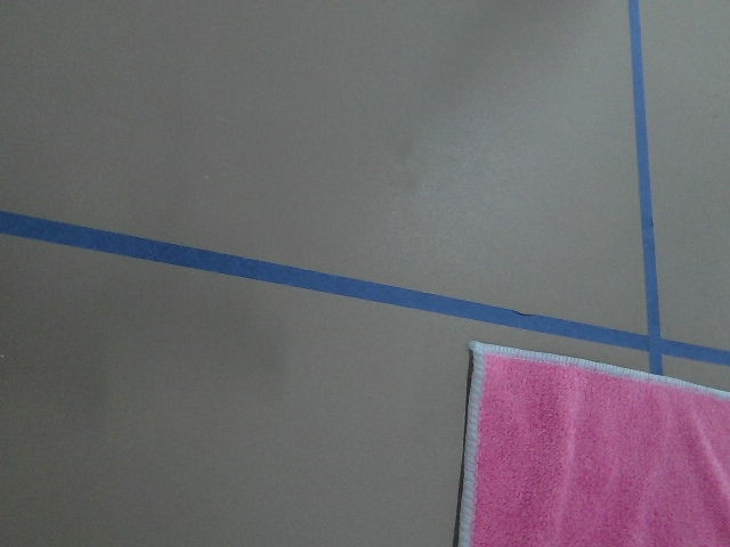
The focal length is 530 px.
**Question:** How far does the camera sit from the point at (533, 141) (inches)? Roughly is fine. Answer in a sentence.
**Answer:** The distance from the camera to the point at (533, 141) is 13 inches.

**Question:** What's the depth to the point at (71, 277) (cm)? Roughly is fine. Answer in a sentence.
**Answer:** The point at (71, 277) appears at a camera distance of 24 centimeters.

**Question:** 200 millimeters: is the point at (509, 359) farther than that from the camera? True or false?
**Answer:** True

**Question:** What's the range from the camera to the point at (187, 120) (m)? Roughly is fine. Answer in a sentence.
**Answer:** The z-distance from the camera to the point at (187, 120) is 0.27 meters.

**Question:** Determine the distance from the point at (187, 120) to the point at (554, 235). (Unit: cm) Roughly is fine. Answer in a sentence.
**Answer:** In the real scene, the point at (187, 120) and the point at (554, 235) are separated by 22 centimeters, point to point.

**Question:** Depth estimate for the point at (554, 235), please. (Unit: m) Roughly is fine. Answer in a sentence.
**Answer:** From where the picture was taken, the point at (554, 235) is about 0.33 meters away.

